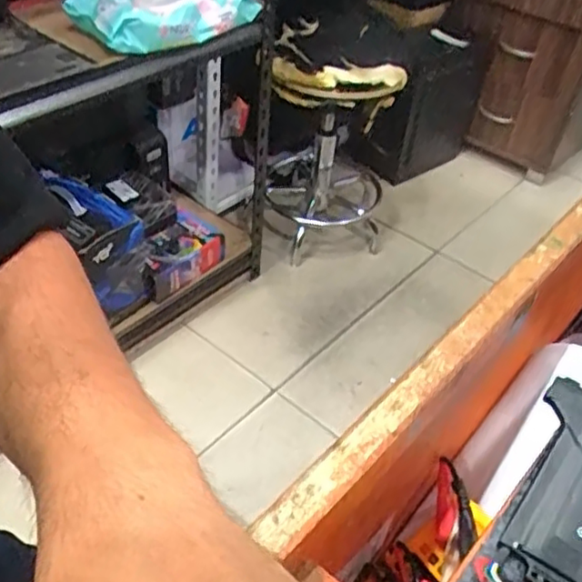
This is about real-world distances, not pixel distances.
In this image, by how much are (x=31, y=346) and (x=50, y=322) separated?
17 mm

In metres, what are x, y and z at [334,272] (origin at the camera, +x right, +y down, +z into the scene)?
(0.104, -0.045, 1.550)

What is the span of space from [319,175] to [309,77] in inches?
16.59

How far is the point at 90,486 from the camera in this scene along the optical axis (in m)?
0.185

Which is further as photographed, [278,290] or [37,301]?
[278,290]

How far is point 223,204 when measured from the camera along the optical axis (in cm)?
170.6

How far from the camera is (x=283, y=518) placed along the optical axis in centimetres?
23.4

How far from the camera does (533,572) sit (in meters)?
0.219

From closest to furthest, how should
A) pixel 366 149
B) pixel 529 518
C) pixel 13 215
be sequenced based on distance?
pixel 529 518
pixel 13 215
pixel 366 149

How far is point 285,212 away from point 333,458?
4.646 feet

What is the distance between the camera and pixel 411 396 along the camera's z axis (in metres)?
0.282

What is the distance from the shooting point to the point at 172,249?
130.7 centimetres

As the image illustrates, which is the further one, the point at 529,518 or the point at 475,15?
the point at 475,15

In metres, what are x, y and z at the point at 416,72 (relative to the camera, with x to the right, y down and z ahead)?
(0.387, -0.673, 2.005)

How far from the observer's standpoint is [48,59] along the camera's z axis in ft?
2.878

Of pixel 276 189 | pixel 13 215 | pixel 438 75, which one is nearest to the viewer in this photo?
pixel 13 215

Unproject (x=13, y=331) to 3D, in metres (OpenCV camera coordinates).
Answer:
(-0.119, 0.017, 0.270)

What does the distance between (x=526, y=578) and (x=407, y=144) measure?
1984 mm

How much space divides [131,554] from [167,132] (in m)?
1.519

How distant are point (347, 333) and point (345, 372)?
92mm

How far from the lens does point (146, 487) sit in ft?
0.615

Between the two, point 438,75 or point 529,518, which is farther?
point 438,75

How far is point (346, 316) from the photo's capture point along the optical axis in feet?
4.648
